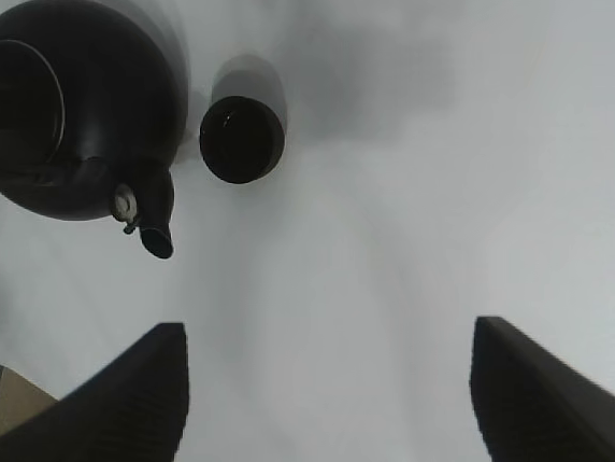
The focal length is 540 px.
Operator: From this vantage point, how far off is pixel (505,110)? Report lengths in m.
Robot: The camera is 0.287 meters from pixel (505,110).
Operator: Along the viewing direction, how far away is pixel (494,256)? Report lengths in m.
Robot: 0.303 meters.
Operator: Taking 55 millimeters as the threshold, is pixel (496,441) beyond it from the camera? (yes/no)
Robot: Yes.
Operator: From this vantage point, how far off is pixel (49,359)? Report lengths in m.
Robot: Roughly 0.423 meters.
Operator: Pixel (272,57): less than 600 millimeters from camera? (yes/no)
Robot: Yes.
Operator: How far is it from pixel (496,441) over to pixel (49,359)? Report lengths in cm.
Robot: The distance is about 39.7 centimeters.
